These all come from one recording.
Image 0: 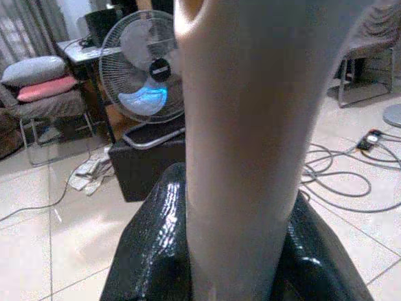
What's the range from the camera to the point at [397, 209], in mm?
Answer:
1025 millimetres
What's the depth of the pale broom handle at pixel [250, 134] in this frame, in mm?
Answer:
60 millimetres
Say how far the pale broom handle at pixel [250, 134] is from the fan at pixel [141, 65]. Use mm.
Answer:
1052 millimetres
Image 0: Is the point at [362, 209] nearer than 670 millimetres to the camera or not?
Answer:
no
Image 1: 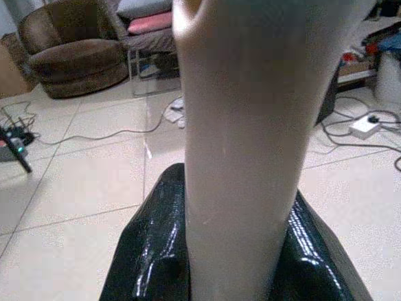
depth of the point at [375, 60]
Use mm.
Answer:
1241 millimetres
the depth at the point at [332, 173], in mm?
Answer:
1006 millimetres
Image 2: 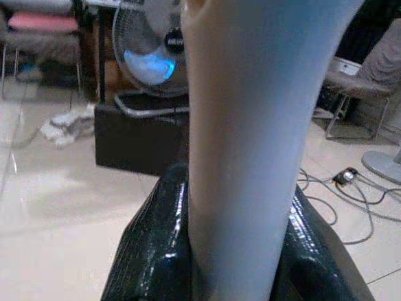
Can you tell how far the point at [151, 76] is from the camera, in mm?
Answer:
1019 millimetres
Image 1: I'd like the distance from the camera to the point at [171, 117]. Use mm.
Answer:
1492 millimetres
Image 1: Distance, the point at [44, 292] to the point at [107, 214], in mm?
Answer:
298 millimetres
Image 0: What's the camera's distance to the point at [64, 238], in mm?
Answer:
1113 millimetres
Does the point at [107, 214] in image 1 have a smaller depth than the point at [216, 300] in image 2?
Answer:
no
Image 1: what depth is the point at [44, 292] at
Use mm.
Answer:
827 millimetres
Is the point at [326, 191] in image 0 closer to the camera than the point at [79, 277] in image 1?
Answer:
no
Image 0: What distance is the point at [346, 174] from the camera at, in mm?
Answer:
1217 millimetres
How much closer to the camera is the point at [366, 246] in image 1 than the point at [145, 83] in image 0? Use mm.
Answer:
276 millimetres
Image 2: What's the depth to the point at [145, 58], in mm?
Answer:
989 millimetres
